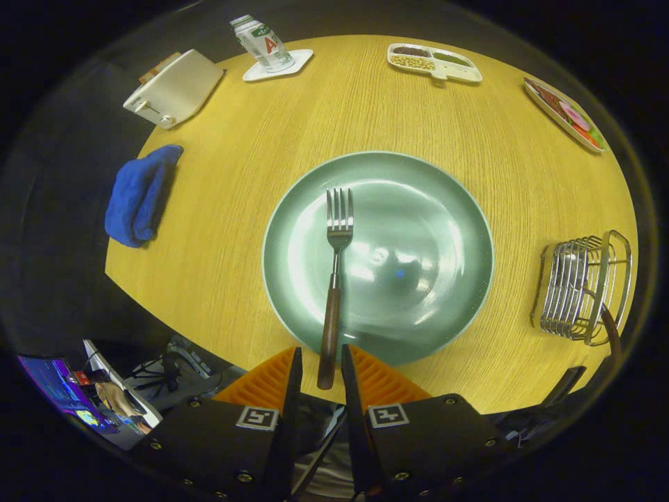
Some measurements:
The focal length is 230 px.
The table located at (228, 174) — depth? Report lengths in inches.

10.5 inches, roughly.

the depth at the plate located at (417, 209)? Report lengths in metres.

0.198 metres.

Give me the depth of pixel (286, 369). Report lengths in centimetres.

Maybe 10.8 centimetres.

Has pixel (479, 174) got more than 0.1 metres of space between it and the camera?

yes

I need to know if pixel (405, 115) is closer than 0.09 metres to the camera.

no

